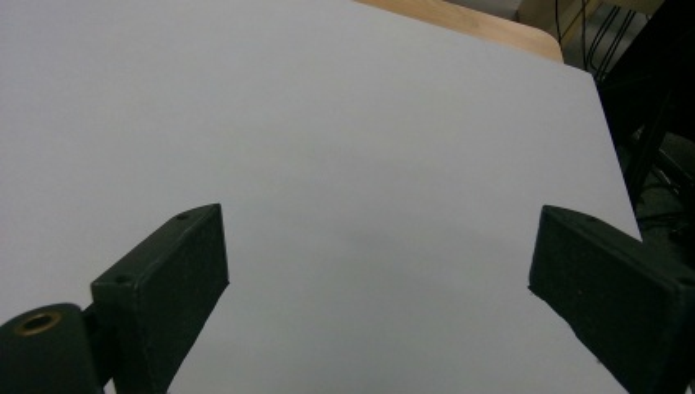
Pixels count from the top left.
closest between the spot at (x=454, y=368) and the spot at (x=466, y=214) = spot at (x=454, y=368)
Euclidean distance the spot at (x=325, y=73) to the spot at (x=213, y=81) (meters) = 0.075
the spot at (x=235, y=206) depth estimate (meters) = 0.179
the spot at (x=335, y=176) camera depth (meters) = 0.201
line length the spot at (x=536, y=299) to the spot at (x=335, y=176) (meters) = 0.122
